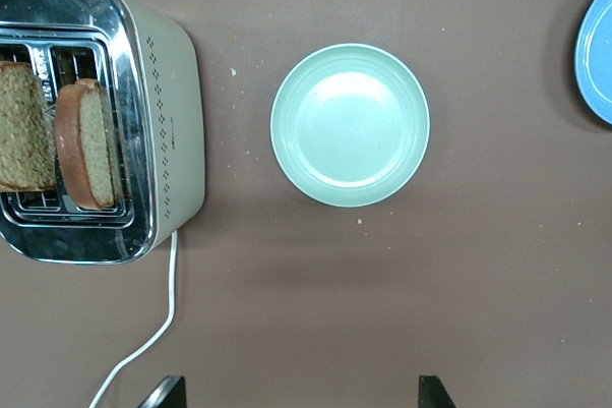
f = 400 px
- With the gripper not moving, is it right or left that the slice must go in the image to align with it?
= right
- Which direction, right or left, would a robot push the toaster to get it to the mint-green plate at <351, 113>?
= right
- To move toward the mint-green plate at <351, 113>, should the gripper go up or down in the image?
= up
- The slice is the goal: which vertical direction on screen gets the toaster there?
= down
- If the toaster stays put, does the mint-green plate at <351, 113> need a nudge closer to the camera or farther from the camera to meet it?
= closer
- Is the slice at a larger or smaller distance from the camera than the mint-green plate at <351, 113>? Say farther or closer.
= closer
